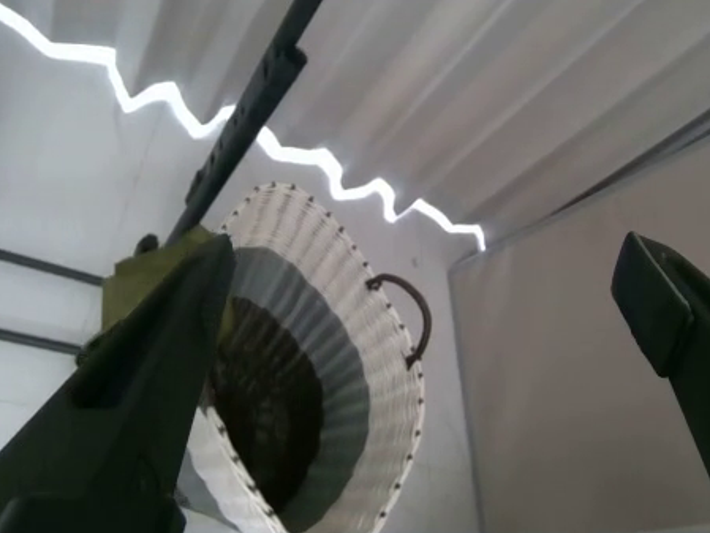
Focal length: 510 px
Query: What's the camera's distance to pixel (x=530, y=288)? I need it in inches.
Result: 55.8
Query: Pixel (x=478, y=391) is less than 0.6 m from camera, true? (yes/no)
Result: no
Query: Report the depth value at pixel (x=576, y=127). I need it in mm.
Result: 1304
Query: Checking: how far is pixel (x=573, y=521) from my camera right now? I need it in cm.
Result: 111.7
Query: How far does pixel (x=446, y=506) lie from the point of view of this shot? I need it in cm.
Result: 128.8
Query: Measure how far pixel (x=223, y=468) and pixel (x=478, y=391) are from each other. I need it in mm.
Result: 973
